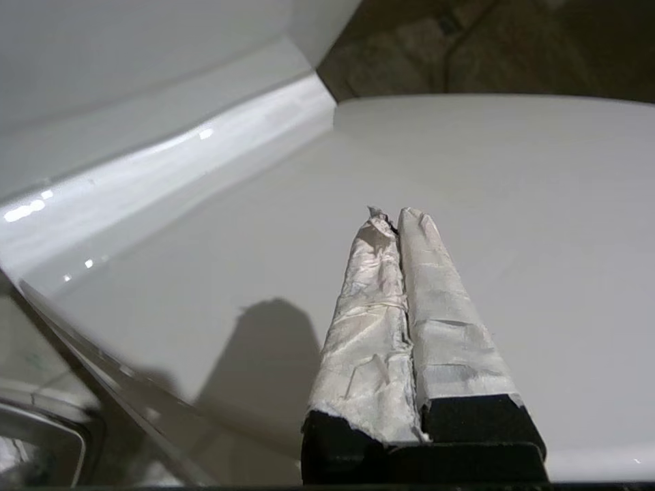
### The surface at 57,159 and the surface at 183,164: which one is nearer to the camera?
surface at 57,159

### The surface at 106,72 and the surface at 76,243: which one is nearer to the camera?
surface at 106,72

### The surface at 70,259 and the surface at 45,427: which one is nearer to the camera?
surface at 70,259

